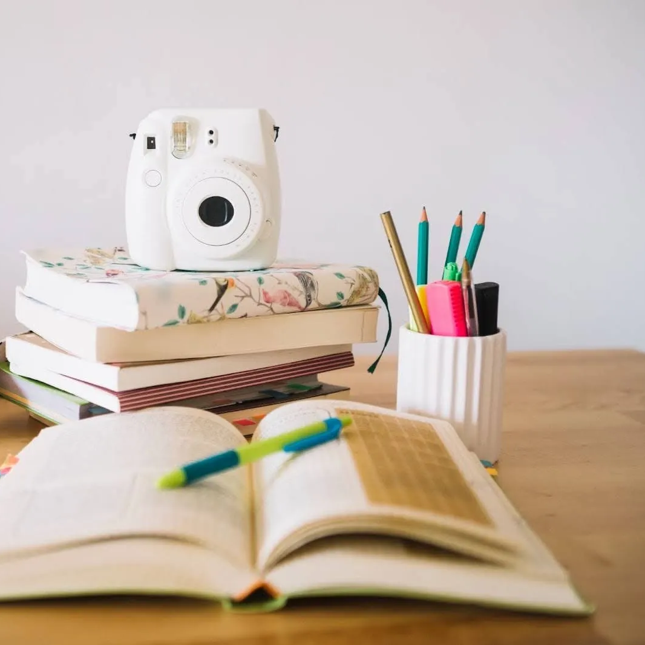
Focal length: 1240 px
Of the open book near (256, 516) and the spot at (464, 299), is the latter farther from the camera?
yes
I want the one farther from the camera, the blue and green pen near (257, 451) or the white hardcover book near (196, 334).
white hardcover book
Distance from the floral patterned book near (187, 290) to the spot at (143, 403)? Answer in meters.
0.082
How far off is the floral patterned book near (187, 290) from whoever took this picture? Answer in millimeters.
844
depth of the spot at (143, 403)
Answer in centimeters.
84.5
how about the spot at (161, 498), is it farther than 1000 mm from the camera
no
